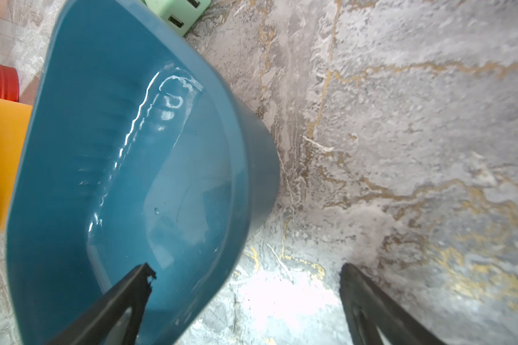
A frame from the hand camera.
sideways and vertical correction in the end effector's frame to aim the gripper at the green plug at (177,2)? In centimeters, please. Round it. 5 centimeters to the left, then 12 centimeters up
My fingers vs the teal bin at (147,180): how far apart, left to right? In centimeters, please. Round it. 9 centimeters to the left
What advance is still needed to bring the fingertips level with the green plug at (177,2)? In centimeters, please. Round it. 10 centimeters
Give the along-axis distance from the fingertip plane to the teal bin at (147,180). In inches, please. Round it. 4 inches
